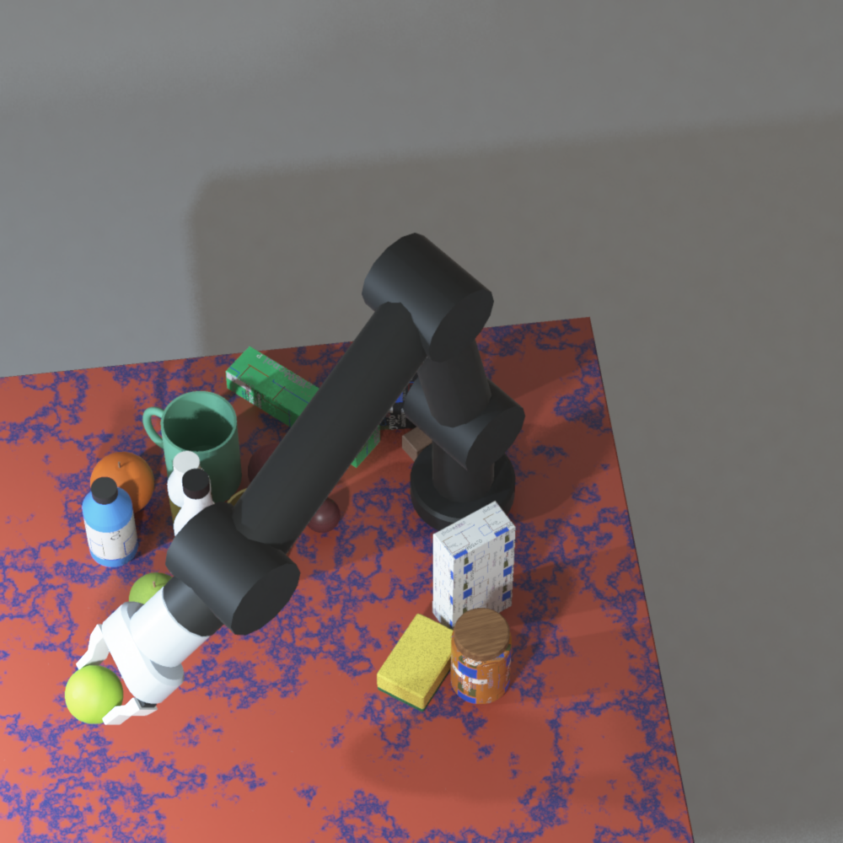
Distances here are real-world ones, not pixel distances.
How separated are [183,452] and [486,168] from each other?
143.1cm

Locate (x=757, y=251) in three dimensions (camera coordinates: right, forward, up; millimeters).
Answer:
(525, 4449, 265)

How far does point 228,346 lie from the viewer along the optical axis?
434.6cm

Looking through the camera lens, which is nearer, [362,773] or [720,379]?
[362,773]

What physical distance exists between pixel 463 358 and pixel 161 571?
1.625 feet

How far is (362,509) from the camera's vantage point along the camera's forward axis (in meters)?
3.363

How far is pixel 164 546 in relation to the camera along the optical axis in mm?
3334

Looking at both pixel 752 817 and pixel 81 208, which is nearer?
pixel 752 817

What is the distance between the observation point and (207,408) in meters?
3.344

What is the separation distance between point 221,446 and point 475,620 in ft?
1.215

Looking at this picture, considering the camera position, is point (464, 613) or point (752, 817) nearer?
point (464, 613)

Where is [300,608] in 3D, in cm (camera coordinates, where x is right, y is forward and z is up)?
(-14.0, 328.7, -21.5)

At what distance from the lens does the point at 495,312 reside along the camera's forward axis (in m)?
4.383

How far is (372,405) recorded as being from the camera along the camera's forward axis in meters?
2.933

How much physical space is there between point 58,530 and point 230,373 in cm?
28.2

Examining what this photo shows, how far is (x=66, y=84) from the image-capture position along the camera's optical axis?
464.2 cm

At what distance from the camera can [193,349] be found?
4343mm
